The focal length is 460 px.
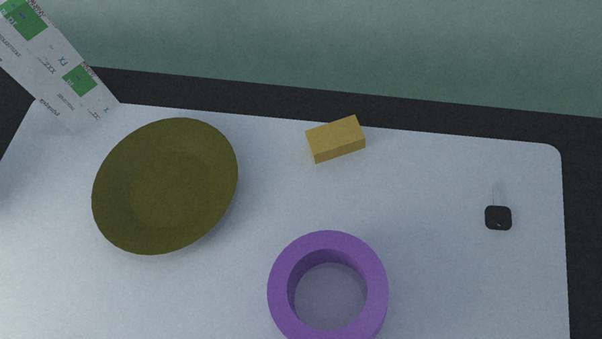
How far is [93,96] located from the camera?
59.3 cm

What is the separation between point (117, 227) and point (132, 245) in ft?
0.12

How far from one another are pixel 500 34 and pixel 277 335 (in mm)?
543

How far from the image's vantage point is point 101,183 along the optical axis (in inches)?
21.66

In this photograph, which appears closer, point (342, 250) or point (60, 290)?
point (342, 250)

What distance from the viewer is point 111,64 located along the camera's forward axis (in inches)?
39.88

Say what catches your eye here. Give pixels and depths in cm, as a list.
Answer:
- plate (164,186): 55.3 cm
- block (335,139): 52.9 cm
- key (497,212): 48.2 cm

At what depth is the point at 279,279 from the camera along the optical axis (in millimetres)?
437

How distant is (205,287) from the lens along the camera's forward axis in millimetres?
493

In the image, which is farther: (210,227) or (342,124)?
(342,124)

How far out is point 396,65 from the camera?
802 millimetres

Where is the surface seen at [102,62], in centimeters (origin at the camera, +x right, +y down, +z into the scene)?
(-44.0, -23.6, 101.4)

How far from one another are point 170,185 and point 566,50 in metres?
0.61

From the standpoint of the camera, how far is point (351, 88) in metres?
0.89

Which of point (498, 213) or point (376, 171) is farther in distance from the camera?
point (376, 171)

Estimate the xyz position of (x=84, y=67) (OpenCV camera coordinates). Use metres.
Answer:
(-0.264, -0.124, 0.558)

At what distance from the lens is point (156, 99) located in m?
0.62

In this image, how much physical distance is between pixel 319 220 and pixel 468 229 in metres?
0.16
